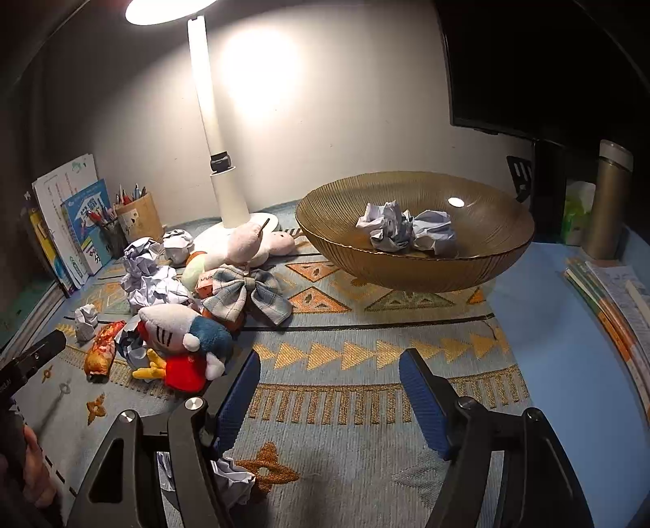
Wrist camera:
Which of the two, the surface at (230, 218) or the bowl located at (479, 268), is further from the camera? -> The surface at (230, 218).
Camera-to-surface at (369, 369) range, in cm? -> 17.8 cm.
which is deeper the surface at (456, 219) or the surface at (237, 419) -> The surface at (456, 219).
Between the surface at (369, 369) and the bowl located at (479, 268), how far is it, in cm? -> 11.0 cm.
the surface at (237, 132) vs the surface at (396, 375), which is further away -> The surface at (237, 132).
